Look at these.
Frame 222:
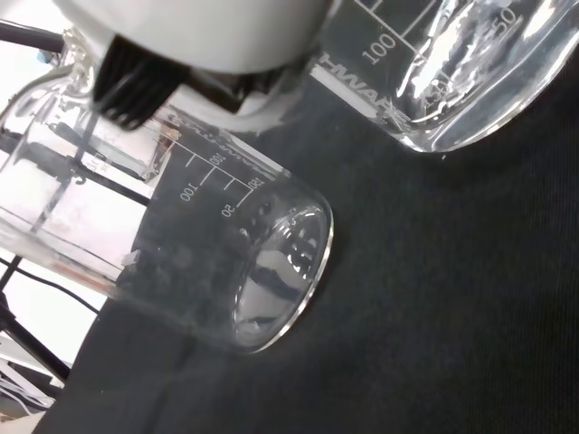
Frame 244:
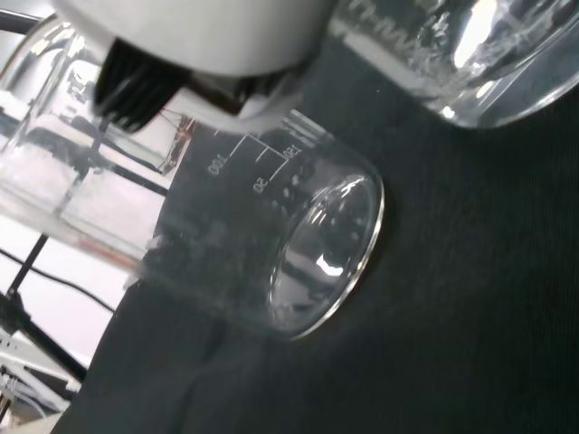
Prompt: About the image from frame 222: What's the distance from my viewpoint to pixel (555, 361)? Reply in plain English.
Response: The camera is separated from pixel (555, 361) by 9.2 centimeters.

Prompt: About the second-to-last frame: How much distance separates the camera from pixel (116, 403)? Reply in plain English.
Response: The photo places pixel (116, 403) at a depth of 27.9 centimeters.

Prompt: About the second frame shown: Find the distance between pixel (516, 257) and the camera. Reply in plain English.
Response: The camera sees pixel (516, 257) at a depth of 10.7 centimeters.

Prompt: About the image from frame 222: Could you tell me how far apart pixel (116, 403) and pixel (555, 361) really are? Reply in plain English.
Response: The 3D distance between pixel (116, 403) and pixel (555, 361) comes to 23.9 centimeters.

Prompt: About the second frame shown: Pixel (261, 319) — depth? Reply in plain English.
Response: Along the camera's viewing axis, pixel (261, 319) is 16.3 centimeters out.

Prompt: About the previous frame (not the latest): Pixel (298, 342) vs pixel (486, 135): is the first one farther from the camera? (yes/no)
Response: Yes

